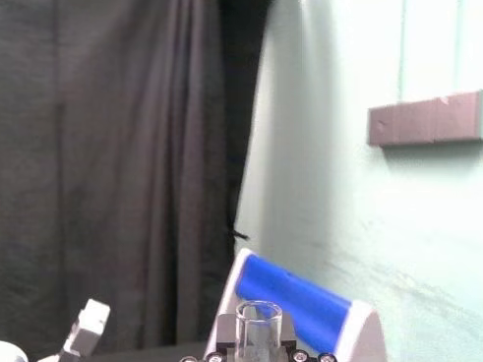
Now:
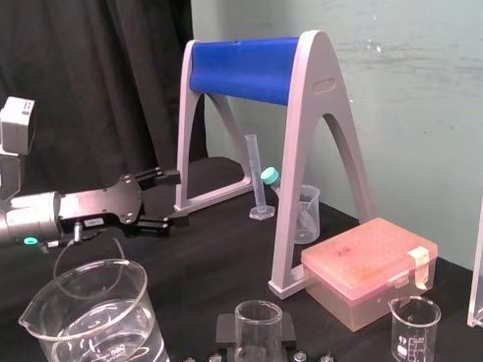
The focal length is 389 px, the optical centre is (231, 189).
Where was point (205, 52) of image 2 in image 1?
[257, 269]
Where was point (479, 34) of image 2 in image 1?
out of view
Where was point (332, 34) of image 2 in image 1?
[367, 253]
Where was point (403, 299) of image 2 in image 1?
out of view
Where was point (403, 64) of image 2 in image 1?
[434, 304]
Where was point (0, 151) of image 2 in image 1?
[67, 348]
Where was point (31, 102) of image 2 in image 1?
[108, 310]
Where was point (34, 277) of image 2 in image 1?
out of view
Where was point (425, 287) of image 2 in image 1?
out of view
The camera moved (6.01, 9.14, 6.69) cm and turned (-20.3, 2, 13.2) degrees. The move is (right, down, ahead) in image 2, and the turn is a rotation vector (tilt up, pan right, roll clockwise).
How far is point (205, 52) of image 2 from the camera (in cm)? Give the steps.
Same point in image 1: (257, 269)
Lens distortion: small
Corrected for the turn = (257, 269) rotated by (20.3, -2, -13.2) degrees = (245, 124)
Shift in y = 124 − 52 = 72 px
Pixels from centre = 124 − 189 = -65 px
Depth = (focal length × move down − pixels from centre × move ahead) ÷ shift = (389 × 9.14 − (-65) × 6.69) ÷ 72 = (3555.46 − (-434.85)) ÷ 72 = 3990.31 ÷ 72 = 55.4 cm
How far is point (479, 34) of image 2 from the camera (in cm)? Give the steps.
Same point in image 1: out of view, so can't triangulate
Depth ≈ 58.8 cm
